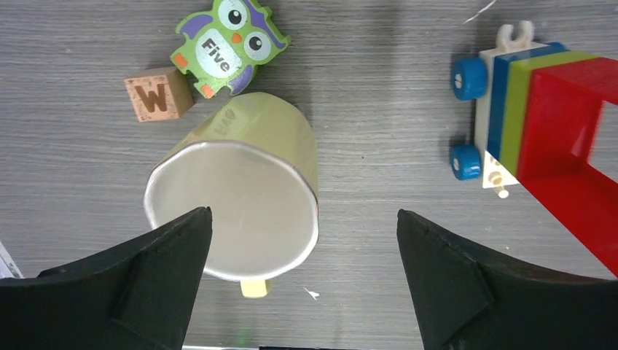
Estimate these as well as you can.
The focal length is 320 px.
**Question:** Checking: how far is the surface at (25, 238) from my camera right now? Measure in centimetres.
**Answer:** 31.9cm

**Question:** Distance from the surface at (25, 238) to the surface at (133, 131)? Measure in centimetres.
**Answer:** 19.1cm

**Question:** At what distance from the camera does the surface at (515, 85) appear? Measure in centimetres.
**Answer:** 17.0cm

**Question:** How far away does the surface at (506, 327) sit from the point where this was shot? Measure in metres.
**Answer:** 0.068m

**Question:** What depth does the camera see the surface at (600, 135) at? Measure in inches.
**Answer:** 9.4in

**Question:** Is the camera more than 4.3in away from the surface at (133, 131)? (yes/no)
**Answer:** Yes

